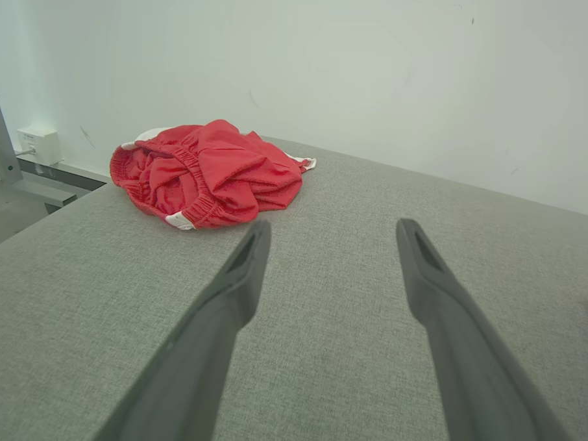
Input: Find the real distance, not the image one, between the garment at (203, 175) and the small white box at (39, 138). No need to be exact.
Output: approx 31 inches
Input: What's your best estimate of how long the garment at (203, 175) is? No need to be exact.
Output: Roughly 9 inches at its longest.
Input: what depth is the small white box at
No need to be exact.
Output: Maybe 30 inches.
